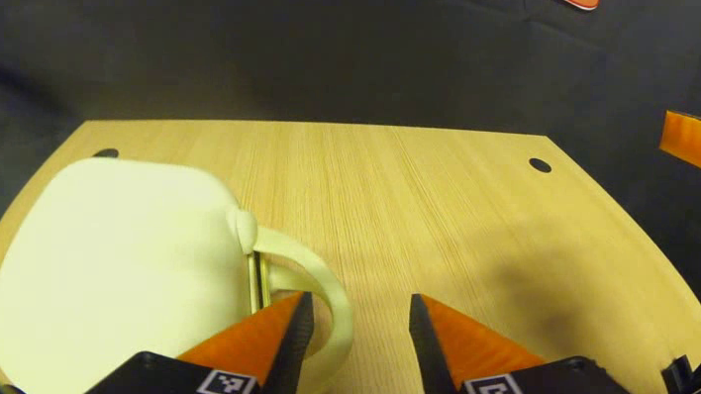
**Question:** How far into the scene is the spot at pixel (x=495, y=306), counting from the camera?
**Answer:** roughly 34.6 cm

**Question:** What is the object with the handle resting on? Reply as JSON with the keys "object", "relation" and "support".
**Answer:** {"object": "cream object with a curved handle", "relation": "on", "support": "light wooden tabletop"}

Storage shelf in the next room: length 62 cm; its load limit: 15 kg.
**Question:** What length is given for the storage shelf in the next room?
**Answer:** The storage shelf's length is given as 62 cm.

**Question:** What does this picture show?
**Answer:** It shows a smooth cream object with a curved handle on a light wooden tabletop, with my black and orange gripper fingers at the bottom edge.

**Question:** Please identify which of the desk located at (x=428, y=226) and the spot at pixel (x=519, y=361) is nearest the camera.
**Answer:** the spot at pixel (x=519, y=361)

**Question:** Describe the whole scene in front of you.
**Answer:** A light wood-grain tabletop fills most of the view, with dark material behind it. A rounded cream object with a curved handle sits on the left side, and most of the right side of the tabletop is clear. My black gripper fingers with orange pads reach in from the bottom.

